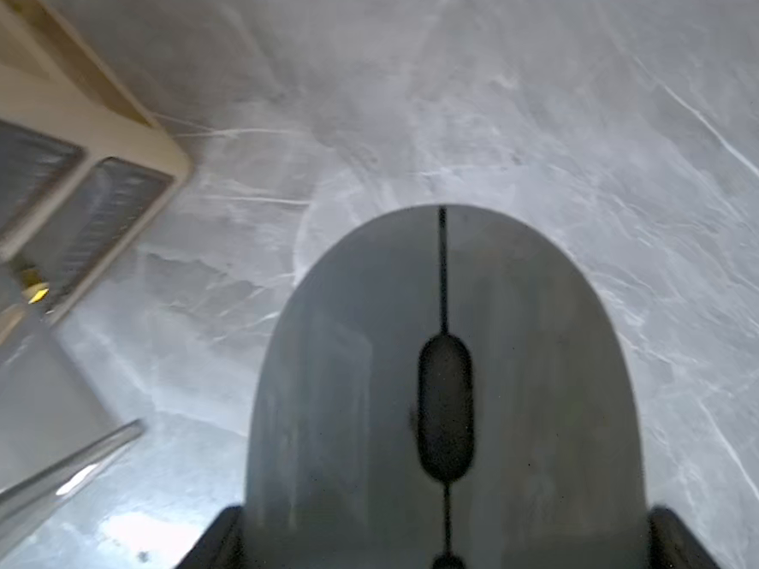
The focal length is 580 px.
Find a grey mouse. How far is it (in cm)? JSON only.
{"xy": [448, 533], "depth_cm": 7.4}
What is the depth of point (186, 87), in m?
0.351
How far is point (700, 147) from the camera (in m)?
0.324
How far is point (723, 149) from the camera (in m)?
0.323
